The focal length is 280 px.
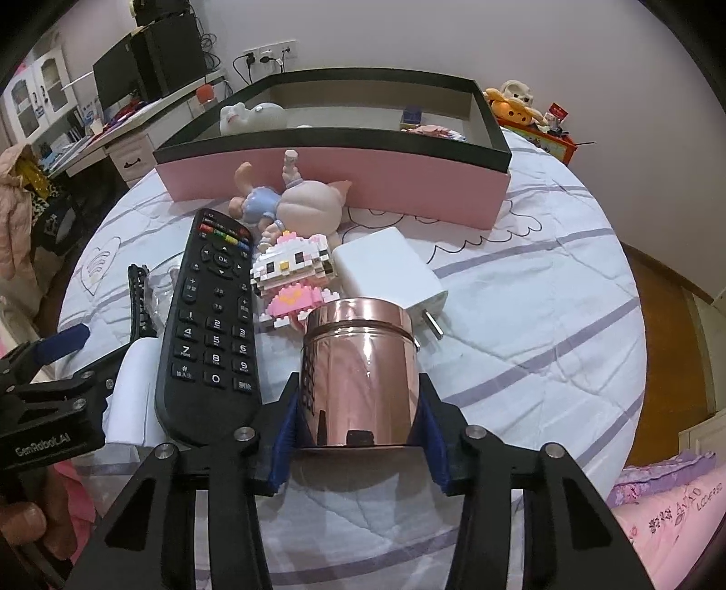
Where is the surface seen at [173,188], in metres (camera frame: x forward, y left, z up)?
(0.200, 0.171, 0.113)

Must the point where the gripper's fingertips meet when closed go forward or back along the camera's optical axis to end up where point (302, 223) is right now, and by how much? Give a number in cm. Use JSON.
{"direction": "forward", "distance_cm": 2.2}

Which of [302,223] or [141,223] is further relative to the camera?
[141,223]

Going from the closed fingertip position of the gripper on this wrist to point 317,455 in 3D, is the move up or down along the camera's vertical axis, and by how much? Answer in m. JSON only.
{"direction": "down", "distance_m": 0.024}

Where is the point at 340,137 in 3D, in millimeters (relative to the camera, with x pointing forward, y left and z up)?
(143, 10, 102)

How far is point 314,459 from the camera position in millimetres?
104

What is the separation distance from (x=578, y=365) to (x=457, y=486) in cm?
11.0

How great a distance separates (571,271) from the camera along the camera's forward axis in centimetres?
14.8

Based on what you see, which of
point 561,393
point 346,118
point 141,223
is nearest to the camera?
point 561,393

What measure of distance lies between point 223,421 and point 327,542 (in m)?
0.07

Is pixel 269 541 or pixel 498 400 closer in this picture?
pixel 269 541

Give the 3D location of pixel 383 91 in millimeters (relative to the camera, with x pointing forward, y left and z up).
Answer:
(276, -32, 280)

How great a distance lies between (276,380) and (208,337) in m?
0.04

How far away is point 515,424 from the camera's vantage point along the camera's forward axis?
4.15 inches

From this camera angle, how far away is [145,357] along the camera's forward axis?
9.0cm

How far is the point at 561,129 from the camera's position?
2.144 ft

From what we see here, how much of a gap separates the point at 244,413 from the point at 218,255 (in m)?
0.09

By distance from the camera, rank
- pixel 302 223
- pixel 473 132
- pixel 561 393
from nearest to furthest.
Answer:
pixel 561 393 → pixel 302 223 → pixel 473 132

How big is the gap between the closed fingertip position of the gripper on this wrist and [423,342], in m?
0.04

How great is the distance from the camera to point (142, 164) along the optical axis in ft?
2.34

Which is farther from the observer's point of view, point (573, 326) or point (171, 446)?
point (573, 326)

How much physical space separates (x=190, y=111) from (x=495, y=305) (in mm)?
1249

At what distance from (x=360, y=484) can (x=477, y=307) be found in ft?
0.34

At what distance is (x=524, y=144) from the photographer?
0.24 metres

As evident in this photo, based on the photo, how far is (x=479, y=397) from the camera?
0.375 ft

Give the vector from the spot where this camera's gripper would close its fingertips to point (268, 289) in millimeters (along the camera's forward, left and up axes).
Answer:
(3, 45, 47)

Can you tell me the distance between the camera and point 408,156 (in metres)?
0.14
